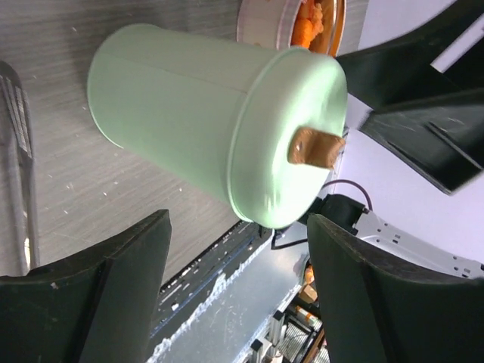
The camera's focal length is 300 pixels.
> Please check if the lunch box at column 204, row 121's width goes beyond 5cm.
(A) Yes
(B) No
(A)
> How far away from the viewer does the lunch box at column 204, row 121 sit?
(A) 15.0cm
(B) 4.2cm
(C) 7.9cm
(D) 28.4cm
(A)
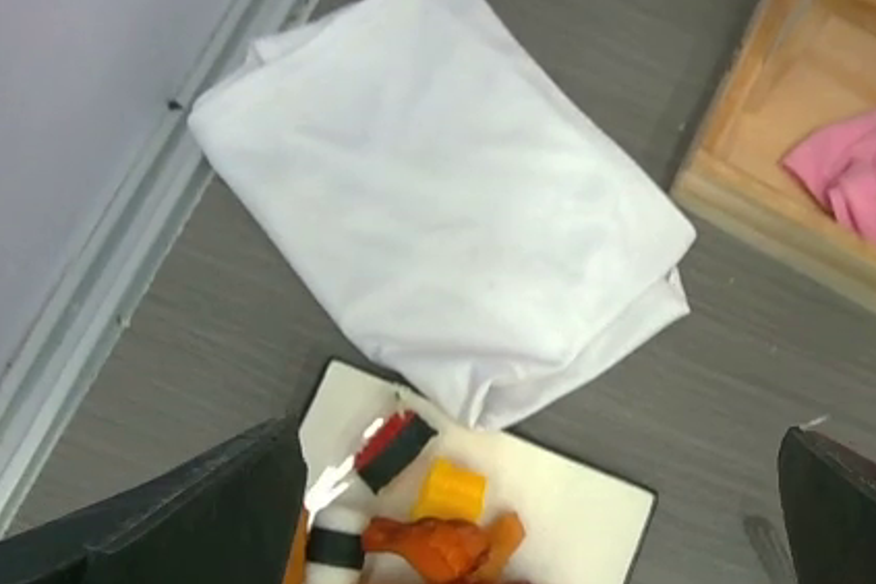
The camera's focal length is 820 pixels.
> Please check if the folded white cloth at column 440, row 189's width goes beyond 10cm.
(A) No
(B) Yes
(B)
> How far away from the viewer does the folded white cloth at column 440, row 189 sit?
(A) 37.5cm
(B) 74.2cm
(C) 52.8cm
(C)
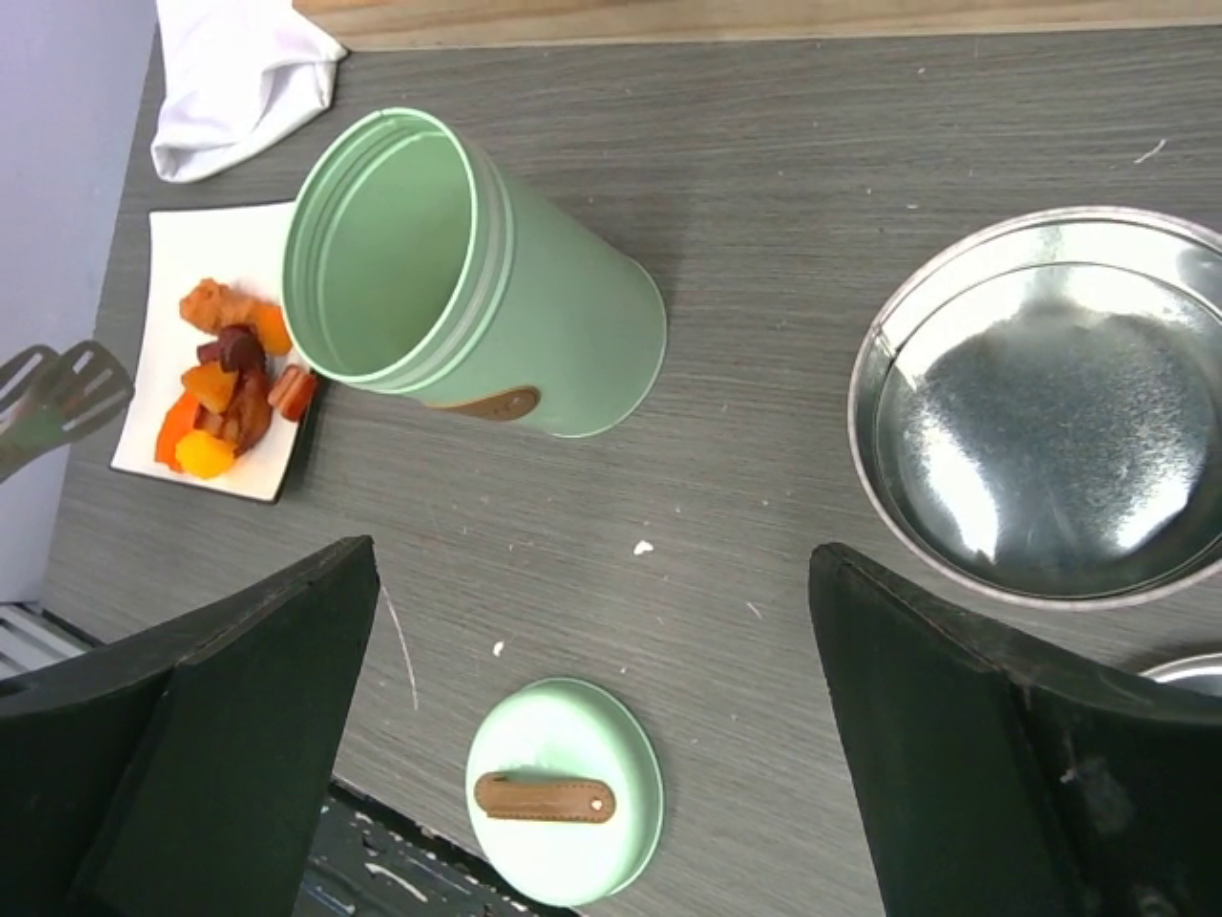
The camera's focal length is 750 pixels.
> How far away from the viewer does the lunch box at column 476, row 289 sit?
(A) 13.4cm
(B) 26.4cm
(B)
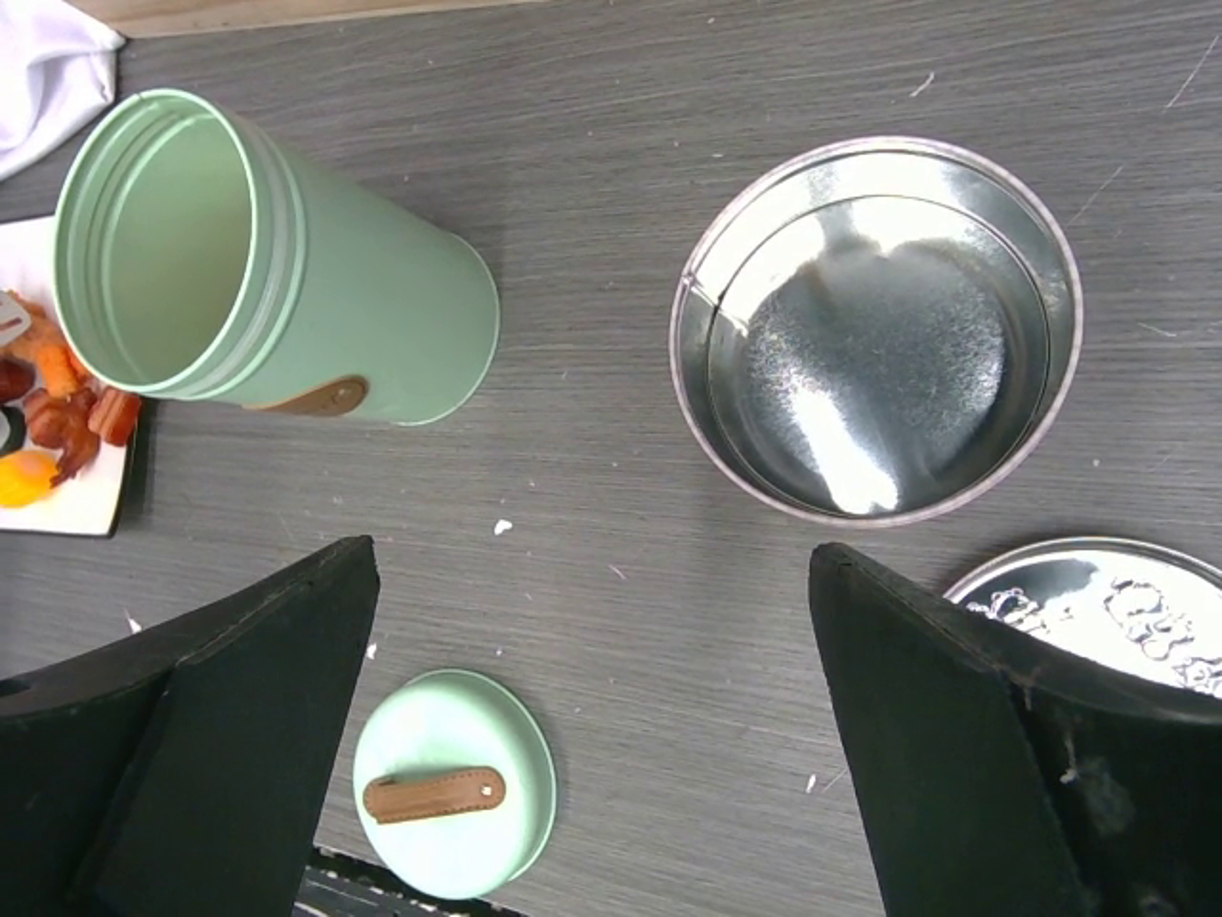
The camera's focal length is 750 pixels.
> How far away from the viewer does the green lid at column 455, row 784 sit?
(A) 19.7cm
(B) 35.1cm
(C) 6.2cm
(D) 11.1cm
(B)
